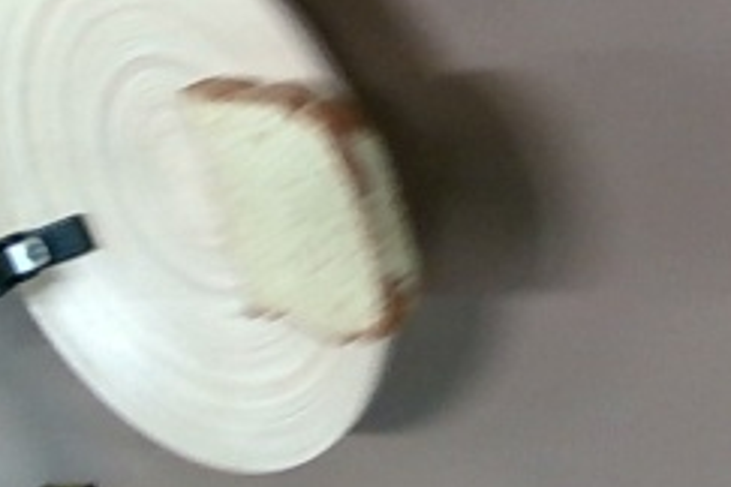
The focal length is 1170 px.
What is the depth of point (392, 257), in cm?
51.0
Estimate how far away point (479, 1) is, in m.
0.480
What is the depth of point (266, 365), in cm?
59.8
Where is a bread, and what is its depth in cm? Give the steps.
Position in the image: (299, 172)
Endpoints: (269, 81), (349, 340)
Apparent span = √((349 − 269)² + (340 − 81)²) = 271 px
Actual span ≈ 12.7 cm
Depth = focal length × actual span ÷ apparent span = 1170 × 12.7 ÷ 271 = 54.8 cm
